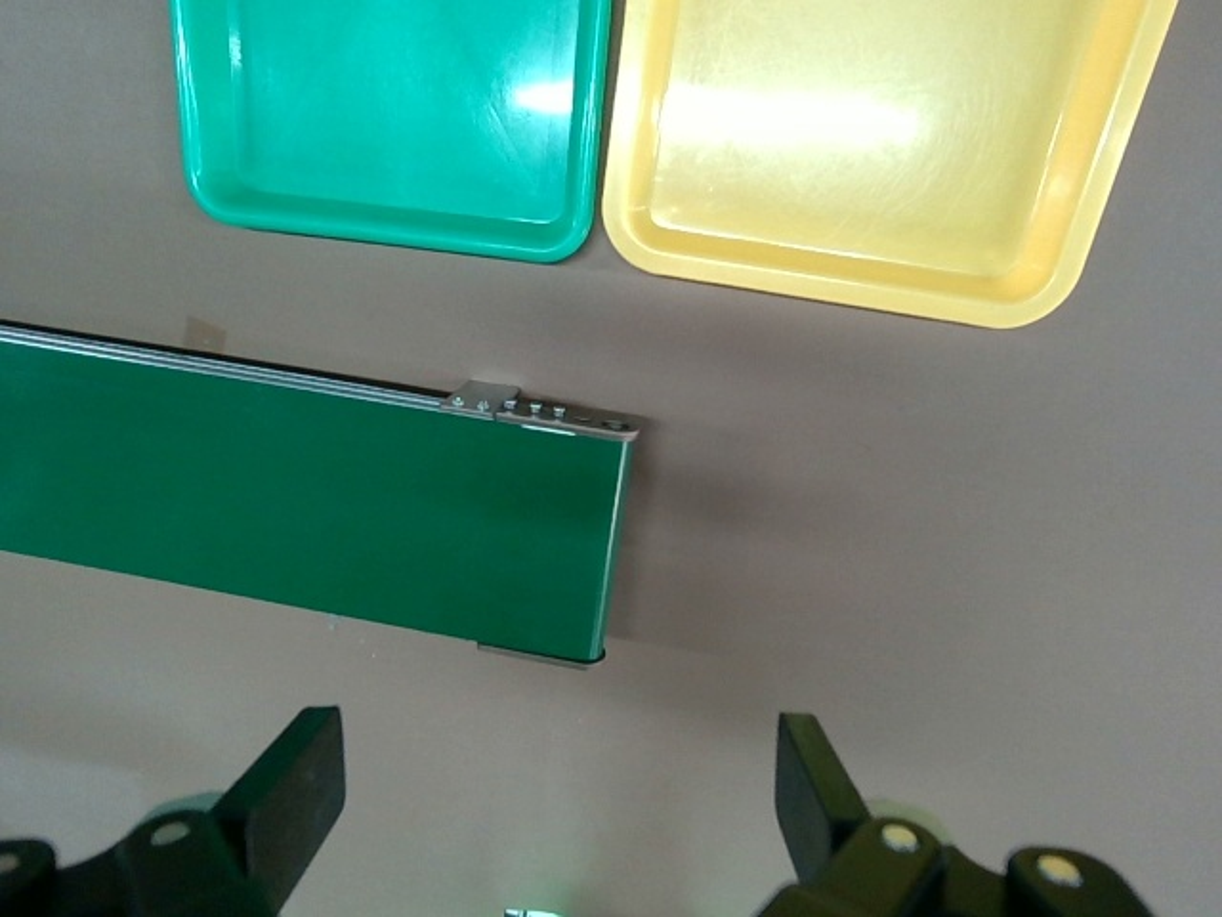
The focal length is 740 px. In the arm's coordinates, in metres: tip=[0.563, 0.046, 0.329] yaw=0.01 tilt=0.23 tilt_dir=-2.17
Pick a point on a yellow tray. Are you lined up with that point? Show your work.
Yellow tray: pixel (909, 157)
Going straight down, the gripper lands at: (661, 399)
Offset right in the image ≈ 0.138 m
Offset up in the image ≈ 0.144 m
Image right, in the arm's axes = (cos(yaw), sin(yaw)) = (cos(0.01), sin(0.01)) = (1.000, 0.010)
Image up, in the arm's axes = (-sin(yaw), cos(yaw)) = (-0.010, 1.000)
Move = offset right × image right + offset up × image up = 0.138 × (1.000, 0.010) + 0.144 × (-0.010, 1.000) = (0.137, 0.145) m
Target = tip + move = (0.563, 0.046) + (0.137, 0.145) = (0.700, 0.191) m
Length of the move = √(0.137² + 0.145²) = 0.199 m
Lined up (within 0.02 m)? 0.199 ≥ 0.02, so no
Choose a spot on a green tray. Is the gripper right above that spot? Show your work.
Green tray: pixel (401, 123)
Going straight down, the gripper lands at: (661, 399)
Offset right in the image ≈ -0.157 m
Offset up in the image ≈ 0.170 m
Image right, in the arm's axes = (cos(yaw), sin(yaw)) = (cos(0.01), sin(0.01)) = (1.000, 0.010)
Image up, in the arm's axes = (-sin(yaw), cos(yaw)) = (-0.010, 1.000)
Move = offset right × image right + offset up × image up = -0.157 × (1.000, 0.010) + 0.170 × (-0.010, 1.000) = (-0.159, 0.168) m
Target = tip + move = (0.563, 0.046) + (-0.159, 0.168) = (0.404, 0.214) m
Length of the move = √((-0.159)² + 0.168²) = 0.231 m
Lined up (within 0.02 m)? 0.231 ≥ 0.02, so no
